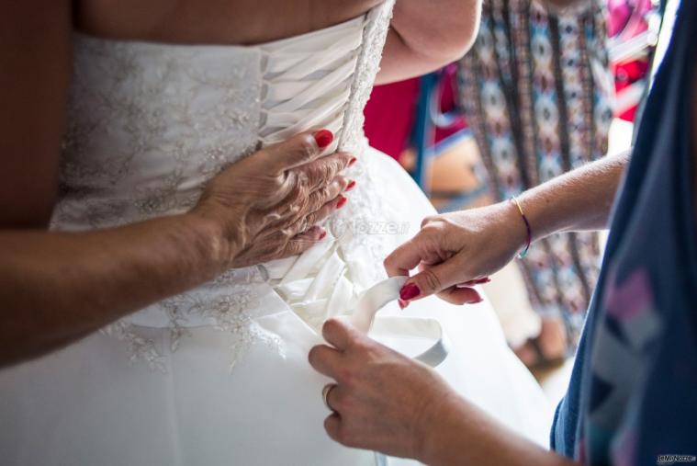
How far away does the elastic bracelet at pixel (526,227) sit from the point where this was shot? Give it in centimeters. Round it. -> About 109 centimeters
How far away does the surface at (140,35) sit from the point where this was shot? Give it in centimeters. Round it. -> About 91 centimeters
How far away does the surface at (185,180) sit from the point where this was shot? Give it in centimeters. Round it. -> About 98 centimeters
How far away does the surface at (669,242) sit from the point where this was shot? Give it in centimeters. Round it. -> About 76 centimeters
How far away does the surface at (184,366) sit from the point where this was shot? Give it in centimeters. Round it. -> About 99 centimeters
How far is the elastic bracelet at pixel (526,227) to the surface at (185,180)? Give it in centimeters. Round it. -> About 35 centimeters
